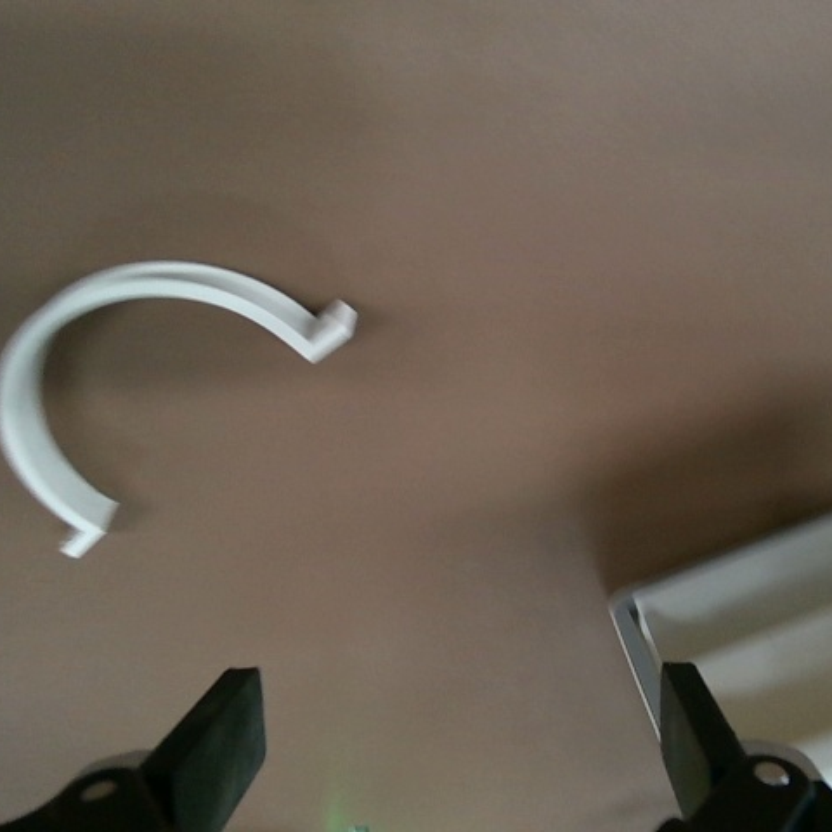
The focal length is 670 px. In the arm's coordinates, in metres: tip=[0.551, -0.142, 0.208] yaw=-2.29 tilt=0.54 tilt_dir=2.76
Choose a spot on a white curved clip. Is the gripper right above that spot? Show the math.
White curved clip: pixel (35, 458)
Spot straight below the gripper: (402, 316)
Gap right in the image ≈ -0.183 m
Gap up in the image ≈ -0.047 m
Image right, in the arm's axes = (cos(yaw), sin(yaw)) = (cos(-2.29), sin(-2.29)) = (-0.659, -0.752)
Image up, in the arm's axes = (-sin(yaw), cos(yaw)) = (0.752, -0.659)
Move = gap right · image right + gap up · image up = -0.183 · (-0.659, -0.752) + (-0.047) · (0.752, -0.659) = (0.085, 0.169) m
Target = tip + move = (0.551, -0.142) + (0.085, 0.169) = (0.636, 0.027) m
Length of the move = √(0.085² + 0.169²) = 0.189 m
Lined up (within 0.02 m)? 0.189 ≥ 0.02, so no
